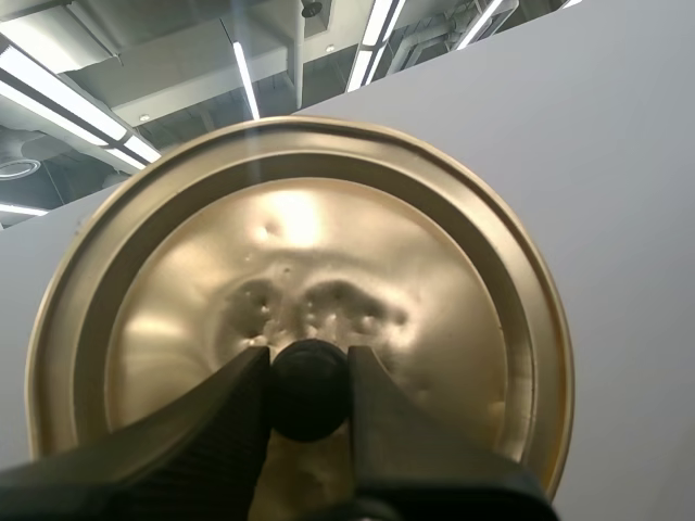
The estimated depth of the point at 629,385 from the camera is 0.204m.
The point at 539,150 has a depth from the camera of 0.223m.
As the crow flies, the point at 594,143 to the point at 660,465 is 0.162m.
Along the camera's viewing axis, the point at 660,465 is 0.196m out.
